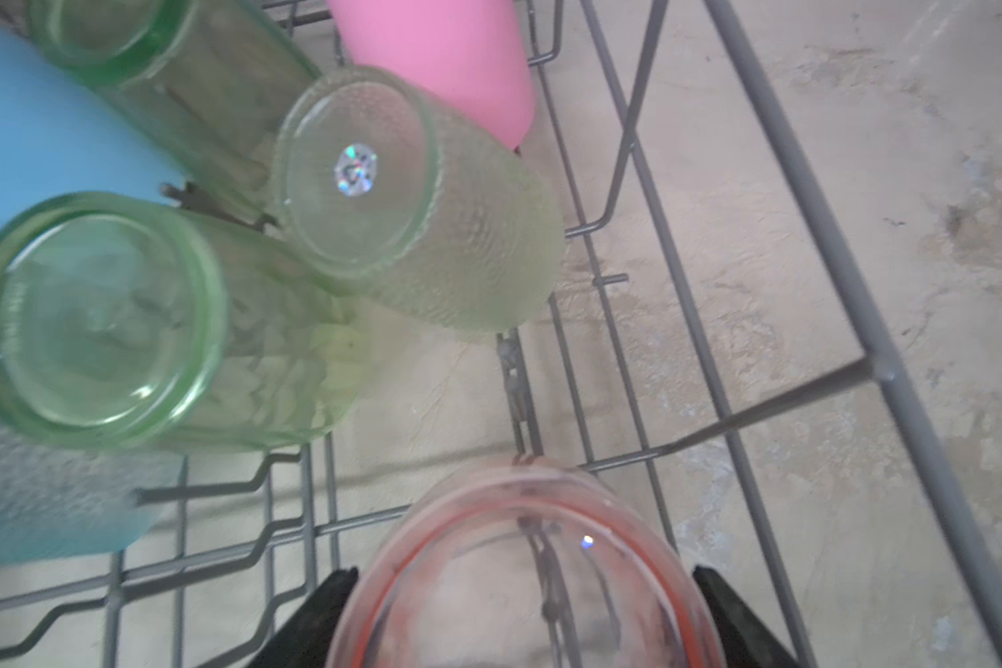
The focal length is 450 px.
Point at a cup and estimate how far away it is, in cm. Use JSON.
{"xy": [152, 29], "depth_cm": 14.9}
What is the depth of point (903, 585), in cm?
21.3
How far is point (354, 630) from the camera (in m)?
0.074
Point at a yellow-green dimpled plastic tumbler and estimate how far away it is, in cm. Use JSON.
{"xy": [152, 326], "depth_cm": 11.0}
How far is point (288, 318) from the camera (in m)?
0.143
